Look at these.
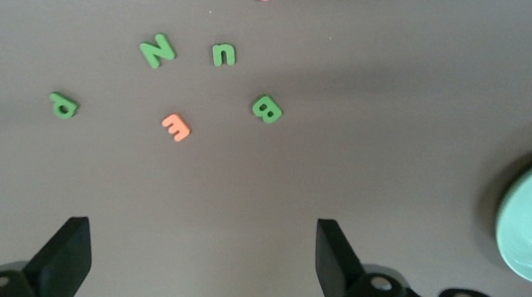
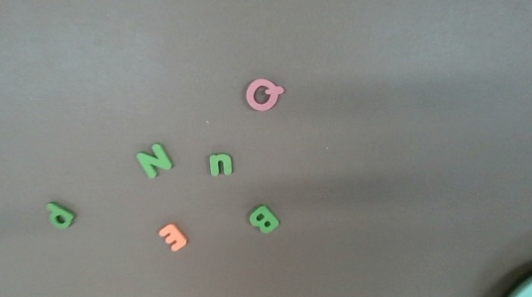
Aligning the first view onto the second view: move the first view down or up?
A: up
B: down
B: down
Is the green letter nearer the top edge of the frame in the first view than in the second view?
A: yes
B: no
A: yes
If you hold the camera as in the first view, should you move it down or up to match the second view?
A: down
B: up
B: up
